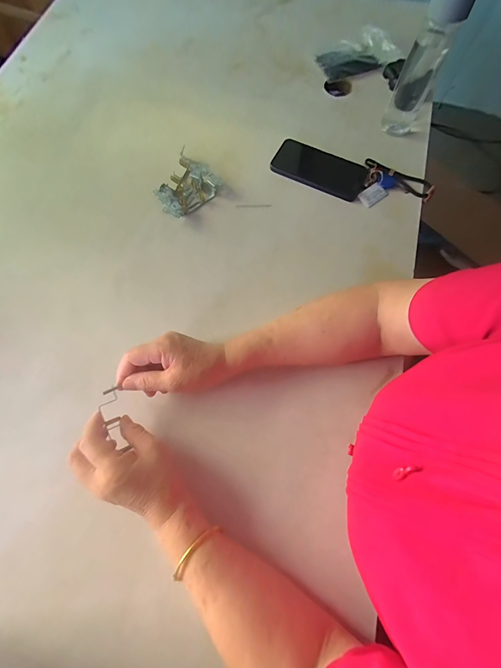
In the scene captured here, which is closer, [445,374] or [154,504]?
[445,374]

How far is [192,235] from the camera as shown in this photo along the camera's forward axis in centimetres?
51.4

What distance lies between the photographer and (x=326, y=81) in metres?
0.628

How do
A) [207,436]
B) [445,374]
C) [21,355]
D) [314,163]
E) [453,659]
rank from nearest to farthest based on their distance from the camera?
1. [453,659]
2. [445,374]
3. [207,436]
4. [21,355]
5. [314,163]

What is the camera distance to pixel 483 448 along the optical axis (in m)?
0.212

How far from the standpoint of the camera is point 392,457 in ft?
0.885

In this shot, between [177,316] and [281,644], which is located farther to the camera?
[177,316]

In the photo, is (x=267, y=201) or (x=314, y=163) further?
(x=314, y=163)

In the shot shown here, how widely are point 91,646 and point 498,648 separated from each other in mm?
402

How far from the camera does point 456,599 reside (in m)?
0.188

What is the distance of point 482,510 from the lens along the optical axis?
193mm

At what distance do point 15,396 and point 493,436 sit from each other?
1.815ft

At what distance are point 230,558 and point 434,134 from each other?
7.133 feet

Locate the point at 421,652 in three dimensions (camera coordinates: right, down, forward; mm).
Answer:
(109, 204, 192)

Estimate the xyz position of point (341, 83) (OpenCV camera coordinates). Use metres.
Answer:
(0.194, -0.536, 0.641)

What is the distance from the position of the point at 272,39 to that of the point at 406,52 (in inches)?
11.82

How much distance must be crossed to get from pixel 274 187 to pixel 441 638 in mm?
581

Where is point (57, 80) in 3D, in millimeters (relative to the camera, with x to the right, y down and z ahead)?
(-393, -516, 610)

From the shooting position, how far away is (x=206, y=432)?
0.405m

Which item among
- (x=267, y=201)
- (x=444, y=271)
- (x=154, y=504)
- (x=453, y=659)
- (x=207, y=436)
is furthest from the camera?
(x=444, y=271)

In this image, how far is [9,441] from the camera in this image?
40.9 cm

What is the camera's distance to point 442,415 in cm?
24.8

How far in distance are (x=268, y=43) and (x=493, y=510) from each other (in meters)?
0.932
